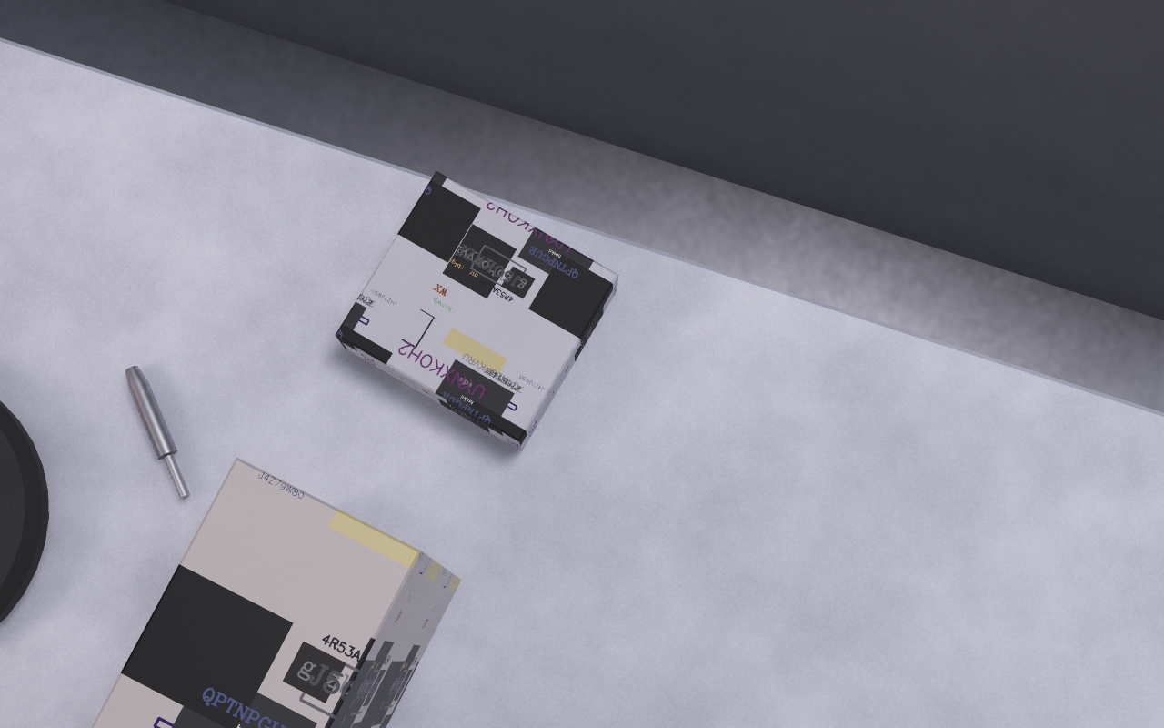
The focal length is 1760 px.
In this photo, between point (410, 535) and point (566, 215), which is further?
point (566, 215)

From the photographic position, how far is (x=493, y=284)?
0.65 metres

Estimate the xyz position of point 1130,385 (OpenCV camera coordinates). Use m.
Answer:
(0.448, 0.017, 1.436)

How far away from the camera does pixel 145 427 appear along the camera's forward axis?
66.8cm

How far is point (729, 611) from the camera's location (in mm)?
662

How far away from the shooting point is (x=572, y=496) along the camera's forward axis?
2.197 feet

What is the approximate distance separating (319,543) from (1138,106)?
0.71 m

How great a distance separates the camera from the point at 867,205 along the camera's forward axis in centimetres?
140.5

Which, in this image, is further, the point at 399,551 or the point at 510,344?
the point at 510,344

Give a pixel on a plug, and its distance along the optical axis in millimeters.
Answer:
(155, 426), 667 millimeters

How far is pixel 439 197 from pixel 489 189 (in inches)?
31.90

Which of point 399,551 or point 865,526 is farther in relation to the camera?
point 865,526

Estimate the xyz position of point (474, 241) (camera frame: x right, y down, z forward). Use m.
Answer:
(-0.040, -0.046, 0.656)

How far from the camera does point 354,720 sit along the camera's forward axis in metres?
0.54

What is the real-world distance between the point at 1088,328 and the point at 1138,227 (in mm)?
205

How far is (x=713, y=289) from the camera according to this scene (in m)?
0.68

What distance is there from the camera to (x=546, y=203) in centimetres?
146.3

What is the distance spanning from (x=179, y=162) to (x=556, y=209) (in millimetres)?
783
